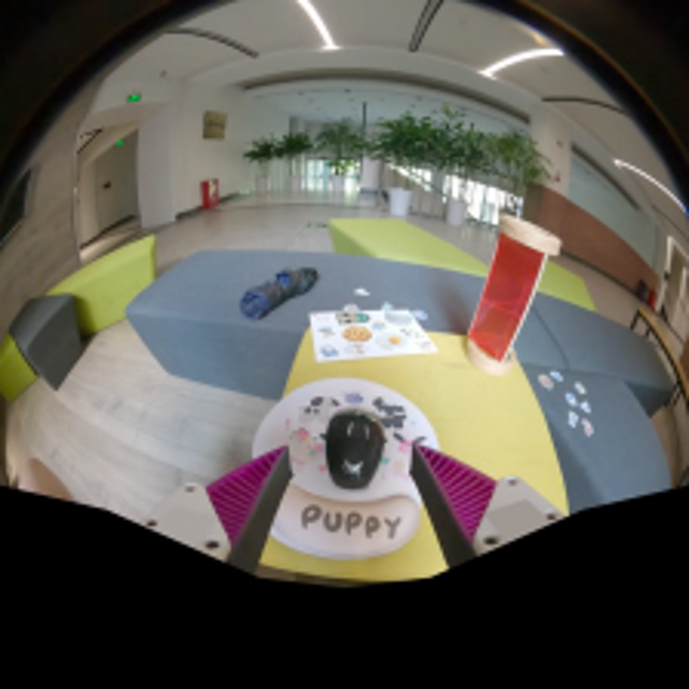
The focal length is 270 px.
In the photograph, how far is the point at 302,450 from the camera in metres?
0.292

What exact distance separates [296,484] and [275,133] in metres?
7.270

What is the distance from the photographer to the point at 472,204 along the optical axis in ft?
13.473

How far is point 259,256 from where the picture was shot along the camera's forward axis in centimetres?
90.1

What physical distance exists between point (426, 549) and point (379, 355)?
1.001 feet

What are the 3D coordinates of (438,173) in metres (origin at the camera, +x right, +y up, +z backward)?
(1.687, 3.073, -3.933)

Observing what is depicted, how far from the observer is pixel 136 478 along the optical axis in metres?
0.556

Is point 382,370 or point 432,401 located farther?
point 382,370

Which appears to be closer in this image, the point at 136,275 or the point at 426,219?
the point at 136,275

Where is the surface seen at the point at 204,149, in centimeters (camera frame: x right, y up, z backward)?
(-272.0, 377.3, -358.2)

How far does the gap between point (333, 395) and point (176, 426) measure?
701 millimetres

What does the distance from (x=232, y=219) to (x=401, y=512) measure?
3.991m

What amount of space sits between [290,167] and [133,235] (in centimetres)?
382.4

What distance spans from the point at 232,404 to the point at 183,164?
4861 mm

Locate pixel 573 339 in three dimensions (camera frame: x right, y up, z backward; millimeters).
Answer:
(741, 13, -628)

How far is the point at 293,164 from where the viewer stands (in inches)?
204.19

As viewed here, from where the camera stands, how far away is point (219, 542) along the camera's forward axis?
2.41 inches

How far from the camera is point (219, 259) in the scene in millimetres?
889

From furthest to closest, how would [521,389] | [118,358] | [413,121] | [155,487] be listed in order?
[413,121], [118,358], [155,487], [521,389]

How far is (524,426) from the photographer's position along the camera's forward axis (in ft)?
1.091

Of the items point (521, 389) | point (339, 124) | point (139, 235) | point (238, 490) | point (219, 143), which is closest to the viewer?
point (238, 490)

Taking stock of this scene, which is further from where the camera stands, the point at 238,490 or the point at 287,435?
the point at 287,435

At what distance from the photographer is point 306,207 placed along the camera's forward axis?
3.958 meters
